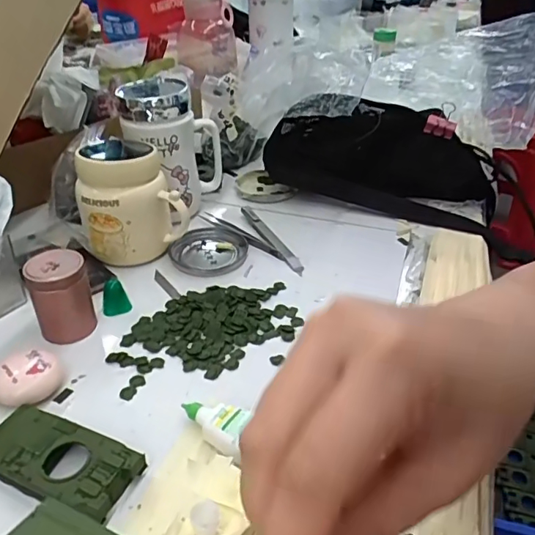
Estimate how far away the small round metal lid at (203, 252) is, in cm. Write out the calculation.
Edge pixels: (168, 255), (248, 246)
Real span parallel to the image plane ≈ 8.3 cm
Span in pixels = √((248 − 168)² + (255 − 246)²) = 81 px
Focal length ≈ 520 px
Distance from the camera = focal length × real span / span in pixels = 520 × 8.3 / 81 = 53.3 cm
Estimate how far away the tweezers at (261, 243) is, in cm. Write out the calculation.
Edge pixels: (205, 212), (303, 269)
Real span parallel to the image plane ≈ 12.3 cm
Span in pixels = √((303 − 205)² + (269 − 212)²) = 113 px
Distance from the camera = focal length × real span / span in pixels = 520 × 12.3 / 113 = 56.6 cm
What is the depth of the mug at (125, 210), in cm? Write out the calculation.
Edge pixels: (132, 142), (132, 266)
Real span parallel to the image plane ≈ 12.4 cm
Span in pixels = 266 − 142 = 124 px
Distance from the camera = focal length × real span / span in pixels = 520 × 12.4 / 124 = 52.0 cm
